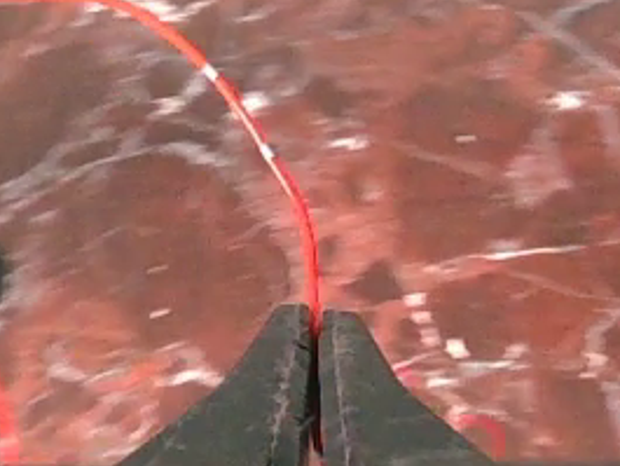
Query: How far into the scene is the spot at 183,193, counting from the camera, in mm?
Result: 507
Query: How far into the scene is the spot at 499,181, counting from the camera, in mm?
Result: 438
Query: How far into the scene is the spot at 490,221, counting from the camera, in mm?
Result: 434
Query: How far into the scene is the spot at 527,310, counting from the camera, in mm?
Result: 416
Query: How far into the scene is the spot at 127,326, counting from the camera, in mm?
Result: 497
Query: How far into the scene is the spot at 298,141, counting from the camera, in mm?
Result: 488
